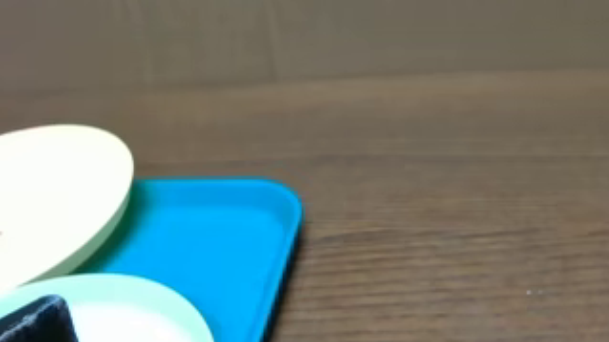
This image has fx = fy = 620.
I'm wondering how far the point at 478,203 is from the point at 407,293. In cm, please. around 10.1 centimetres
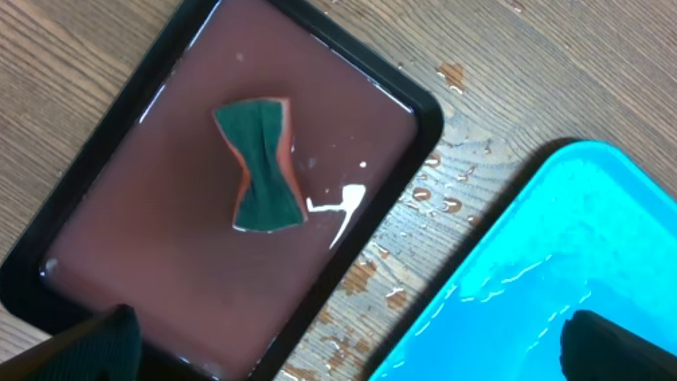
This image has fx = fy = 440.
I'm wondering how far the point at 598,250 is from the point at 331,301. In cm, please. around 22.9 centimetres
